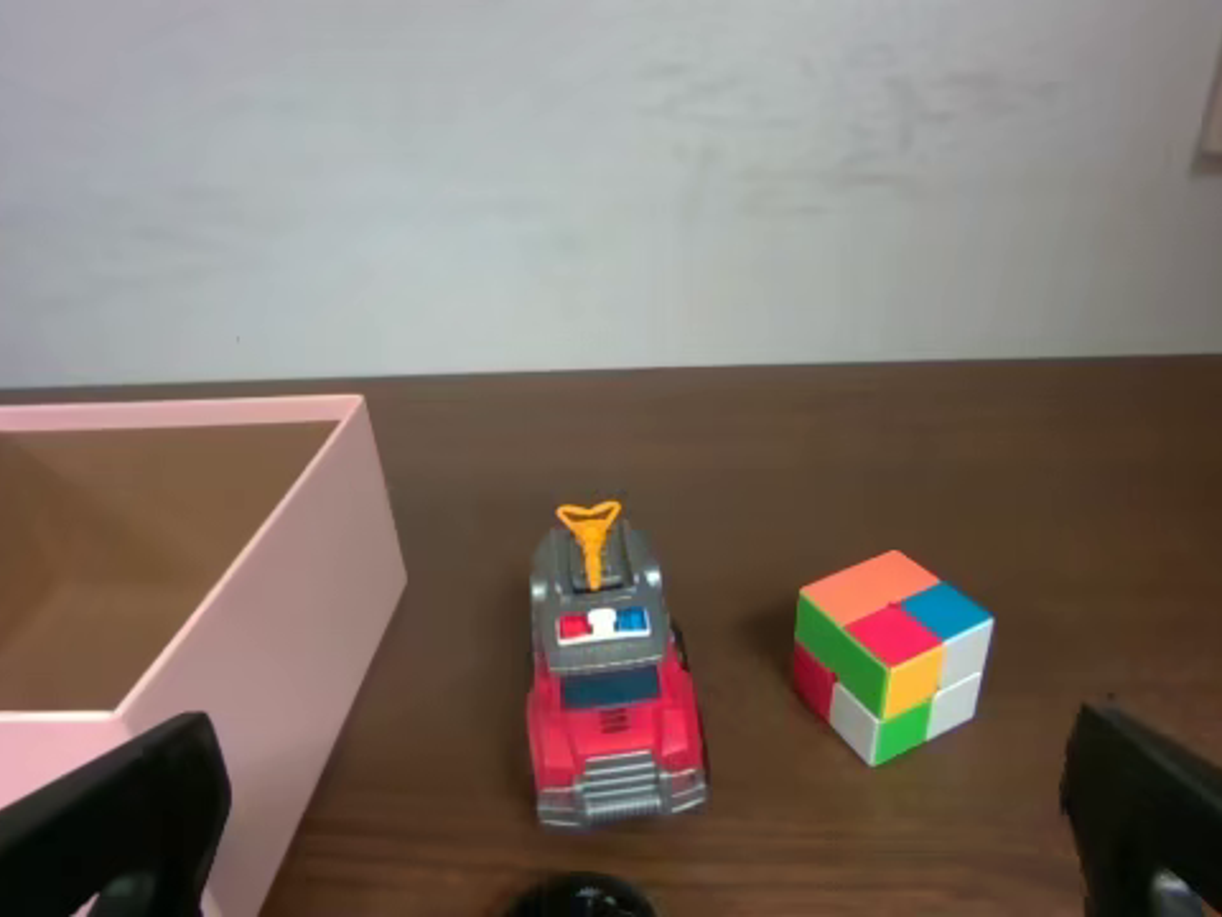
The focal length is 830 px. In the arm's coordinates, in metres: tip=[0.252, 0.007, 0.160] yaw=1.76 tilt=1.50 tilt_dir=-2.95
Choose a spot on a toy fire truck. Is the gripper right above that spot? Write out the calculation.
Toy fire truck: pixel (617, 739)
Where the gripper would land: below the image
Error right in the image ~ -0.011 m
Error up in the image ~ 0.118 m
Image right, in the arm's axes = (cos(yaw), sin(yaw)) = (cos(1.76), sin(1.76)) = (-0.188, 0.982)
Image up, in the arm's axes = (-sin(yaw), cos(yaw)) = (-0.982, -0.188)
Move = error right * image right + error up * image up = -0.011 * (-0.188, 0.982) + 0.118 * (-0.982, -0.188) = (-0.114, -0.033) m
New position = tip + move = (0.252, 0.007) + (-0.114, -0.033) = (0.138, -0.026) m
Length of the move = sqrt((-0.114)**2 + (-0.033)**2) = 0.119 m
Lined up (within 0.02 m)? 0.119 >= 0.02, so no
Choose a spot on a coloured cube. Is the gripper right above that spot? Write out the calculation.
Coloured cube: pixel (894, 635)
Where the gripper would land: below the image
Error right in the image ~ 0.084 m
Error up in the image ~ 0.154 m
Image right, in the arm's axes = (cos(yaw), sin(yaw)) = (cos(1.76), sin(1.76)) = (-0.188, 0.982)
Image up, in the arm's axes = (-sin(yaw), cos(yaw)) = (-0.982, -0.188)
Move = error right * image right + error up * image up = 0.084 * (-0.188, 0.982) + 0.154 * (-0.982, -0.188) = (-0.167, 0.054) m
New position = tip + move = (0.252, 0.007) + (-0.167, 0.054) = (0.085, 0.061) m
Length of the move = sqrt((-0.167)**2 + 0.054**2) = 0.176 m
Lined up (within 0.02 m)? 0.176 >= 0.02, so no
